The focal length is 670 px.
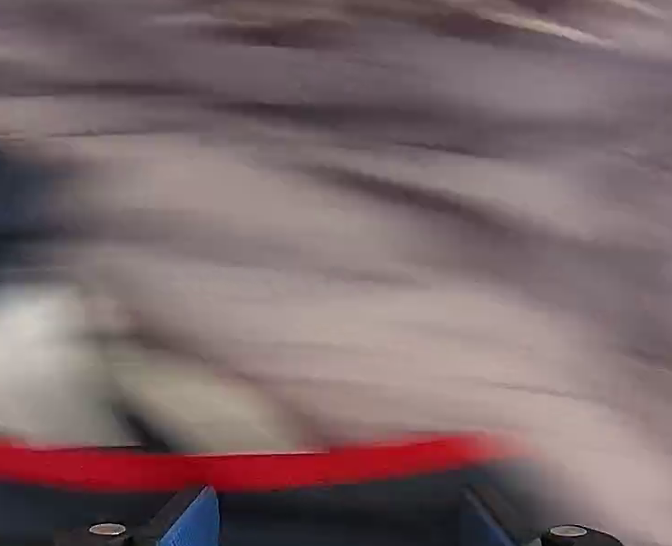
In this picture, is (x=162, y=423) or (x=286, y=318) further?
(x=286, y=318)

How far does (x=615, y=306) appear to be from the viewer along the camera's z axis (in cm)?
19.5

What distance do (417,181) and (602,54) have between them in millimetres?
70

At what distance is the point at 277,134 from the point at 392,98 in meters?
0.038

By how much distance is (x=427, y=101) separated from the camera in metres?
0.208

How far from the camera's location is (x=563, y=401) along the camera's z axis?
16.8 cm

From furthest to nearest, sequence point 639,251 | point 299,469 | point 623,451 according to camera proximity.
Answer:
point 639,251
point 623,451
point 299,469

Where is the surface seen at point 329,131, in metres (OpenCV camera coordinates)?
(-0.002, -0.045, 0.213)

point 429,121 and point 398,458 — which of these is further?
point 429,121

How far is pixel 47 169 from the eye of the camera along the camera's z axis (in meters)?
0.194

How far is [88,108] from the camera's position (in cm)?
21.0

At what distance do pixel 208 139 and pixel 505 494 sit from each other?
5.42 inches

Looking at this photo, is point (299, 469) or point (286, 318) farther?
point (286, 318)

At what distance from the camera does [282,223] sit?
0.628 feet

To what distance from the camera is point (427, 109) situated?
209 mm

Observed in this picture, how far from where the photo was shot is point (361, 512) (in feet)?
0.405

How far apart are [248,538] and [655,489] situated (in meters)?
0.104

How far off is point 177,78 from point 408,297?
108mm

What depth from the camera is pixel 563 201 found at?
0.670 ft

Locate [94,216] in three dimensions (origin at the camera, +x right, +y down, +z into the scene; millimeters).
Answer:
(-69, -17, 186)

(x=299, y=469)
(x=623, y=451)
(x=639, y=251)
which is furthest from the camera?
(x=639, y=251)

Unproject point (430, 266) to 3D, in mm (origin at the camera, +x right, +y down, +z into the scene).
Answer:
(26, -2, 188)

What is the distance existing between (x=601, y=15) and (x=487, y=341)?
100 millimetres
